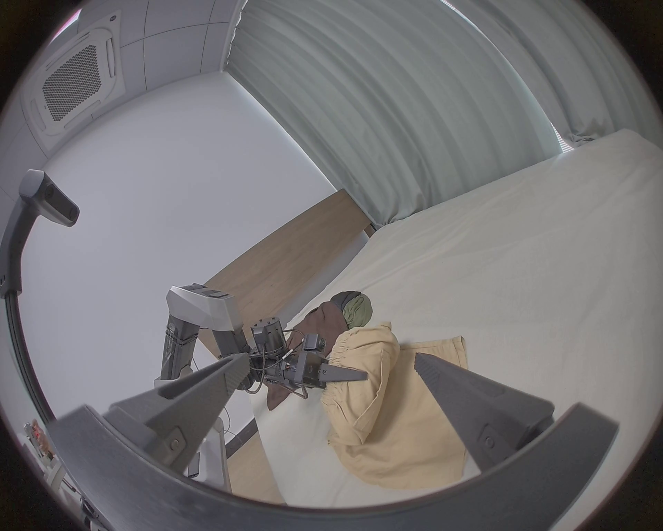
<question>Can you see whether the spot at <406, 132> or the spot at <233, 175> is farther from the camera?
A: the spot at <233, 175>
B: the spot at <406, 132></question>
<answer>A</answer>
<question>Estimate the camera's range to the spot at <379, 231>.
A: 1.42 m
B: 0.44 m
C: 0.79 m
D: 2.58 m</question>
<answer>A</answer>
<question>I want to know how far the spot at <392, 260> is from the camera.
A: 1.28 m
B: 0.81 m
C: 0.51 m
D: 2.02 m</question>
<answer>B</answer>
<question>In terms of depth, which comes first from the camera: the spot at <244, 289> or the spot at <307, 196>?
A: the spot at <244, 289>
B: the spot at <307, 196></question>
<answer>A</answer>
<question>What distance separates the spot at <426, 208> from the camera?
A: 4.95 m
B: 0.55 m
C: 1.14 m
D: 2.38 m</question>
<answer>C</answer>
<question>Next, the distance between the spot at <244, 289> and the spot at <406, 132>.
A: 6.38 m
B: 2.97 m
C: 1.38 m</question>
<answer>C</answer>
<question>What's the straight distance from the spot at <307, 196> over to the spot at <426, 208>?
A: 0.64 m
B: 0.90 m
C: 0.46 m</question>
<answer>B</answer>
